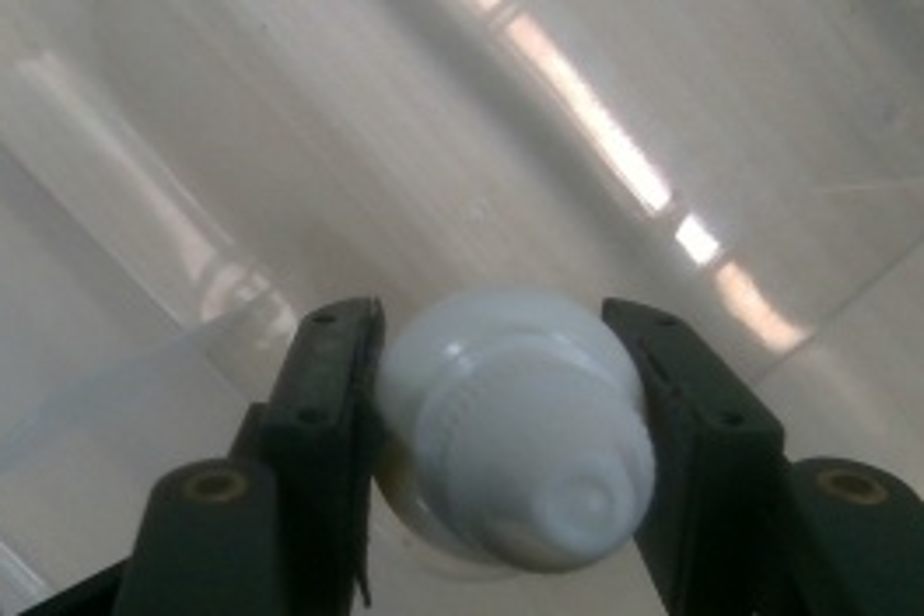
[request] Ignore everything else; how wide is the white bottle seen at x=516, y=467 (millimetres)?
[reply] Around 27 mm across.
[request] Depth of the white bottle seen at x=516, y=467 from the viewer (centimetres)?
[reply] The camera is 7.0 cm from the white bottle seen at x=516, y=467.
